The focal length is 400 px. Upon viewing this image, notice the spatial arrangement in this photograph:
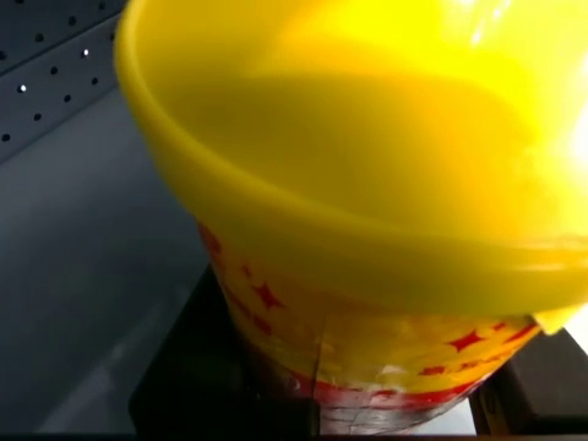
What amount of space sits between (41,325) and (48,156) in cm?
12.5

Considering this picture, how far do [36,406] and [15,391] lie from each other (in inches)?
0.56

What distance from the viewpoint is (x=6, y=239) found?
26.0 centimetres

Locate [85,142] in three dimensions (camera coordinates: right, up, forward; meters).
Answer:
(-0.152, 0.056, 0.306)

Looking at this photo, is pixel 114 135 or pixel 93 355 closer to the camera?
pixel 93 355

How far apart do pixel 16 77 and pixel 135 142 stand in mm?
78

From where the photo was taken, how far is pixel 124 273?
25.2 cm

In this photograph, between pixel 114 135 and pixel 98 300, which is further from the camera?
pixel 114 135

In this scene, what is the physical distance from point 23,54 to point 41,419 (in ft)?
0.709

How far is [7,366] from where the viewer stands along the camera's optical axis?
0.723ft

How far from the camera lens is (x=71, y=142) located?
30.5cm

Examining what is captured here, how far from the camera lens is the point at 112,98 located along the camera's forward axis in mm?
332

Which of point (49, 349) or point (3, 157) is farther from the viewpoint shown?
point (3, 157)

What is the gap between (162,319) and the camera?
0.236 meters

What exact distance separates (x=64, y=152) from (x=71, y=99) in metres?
0.042

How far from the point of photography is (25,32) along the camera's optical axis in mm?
261

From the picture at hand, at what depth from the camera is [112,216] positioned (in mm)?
273

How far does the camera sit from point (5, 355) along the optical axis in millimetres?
224

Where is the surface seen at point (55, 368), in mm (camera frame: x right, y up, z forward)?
(-126, -78, 221)

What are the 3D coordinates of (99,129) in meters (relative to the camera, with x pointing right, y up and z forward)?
(-0.145, 0.068, 0.314)

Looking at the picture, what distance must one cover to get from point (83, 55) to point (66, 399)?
0.232 meters
